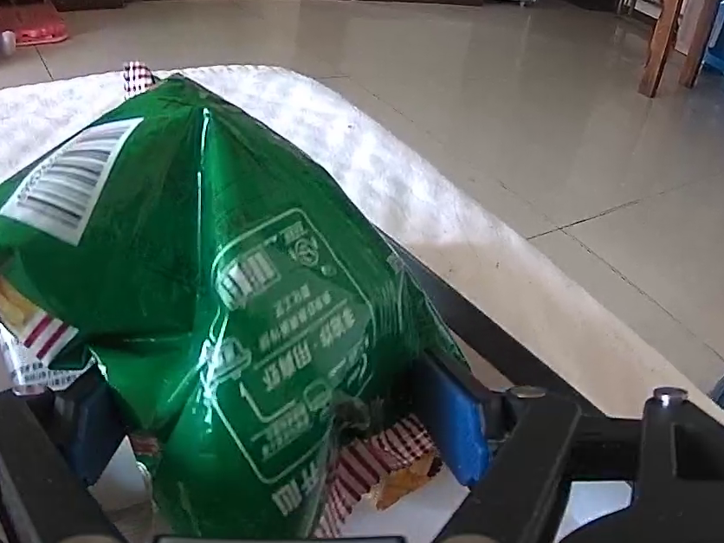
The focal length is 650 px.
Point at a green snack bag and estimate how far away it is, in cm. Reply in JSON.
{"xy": [174, 241], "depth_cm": 10.5}
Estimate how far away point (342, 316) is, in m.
0.105
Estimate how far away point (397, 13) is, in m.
2.670
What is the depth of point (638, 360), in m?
0.253
